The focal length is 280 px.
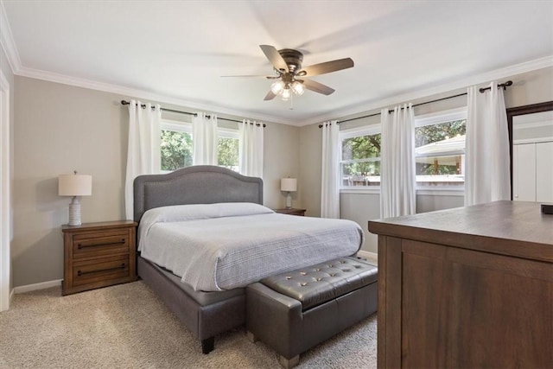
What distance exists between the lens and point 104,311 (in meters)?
2.61

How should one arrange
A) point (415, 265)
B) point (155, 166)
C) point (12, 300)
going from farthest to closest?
1. point (155, 166)
2. point (12, 300)
3. point (415, 265)

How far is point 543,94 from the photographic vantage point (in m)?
2.93

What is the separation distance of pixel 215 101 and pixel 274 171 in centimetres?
178

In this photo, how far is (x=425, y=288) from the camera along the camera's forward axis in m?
0.61

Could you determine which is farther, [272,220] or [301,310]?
[272,220]

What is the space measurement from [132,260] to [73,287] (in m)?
0.62

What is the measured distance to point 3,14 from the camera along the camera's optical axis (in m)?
2.13

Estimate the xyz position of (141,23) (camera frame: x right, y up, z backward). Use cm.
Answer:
(-111, 132, -227)

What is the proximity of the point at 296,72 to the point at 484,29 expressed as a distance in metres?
1.61

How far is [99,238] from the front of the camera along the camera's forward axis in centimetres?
319

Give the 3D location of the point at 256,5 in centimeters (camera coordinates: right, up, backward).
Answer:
(-15, 132, -203)

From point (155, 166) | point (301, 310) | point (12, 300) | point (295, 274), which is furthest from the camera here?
point (155, 166)

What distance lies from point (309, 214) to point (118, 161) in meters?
3.51

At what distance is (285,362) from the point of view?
180 centimetres

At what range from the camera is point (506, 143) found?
3096 millimetres

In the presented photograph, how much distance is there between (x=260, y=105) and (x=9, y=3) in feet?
10.1

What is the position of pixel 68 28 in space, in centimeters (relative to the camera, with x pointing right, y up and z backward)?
(-177, 132, -235)

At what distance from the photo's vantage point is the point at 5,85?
102 inches

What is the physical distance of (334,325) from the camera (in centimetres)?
204

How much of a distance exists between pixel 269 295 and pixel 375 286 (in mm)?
1010

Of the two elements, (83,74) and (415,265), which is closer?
(415,265)

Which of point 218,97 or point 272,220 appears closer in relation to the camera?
point 272,220
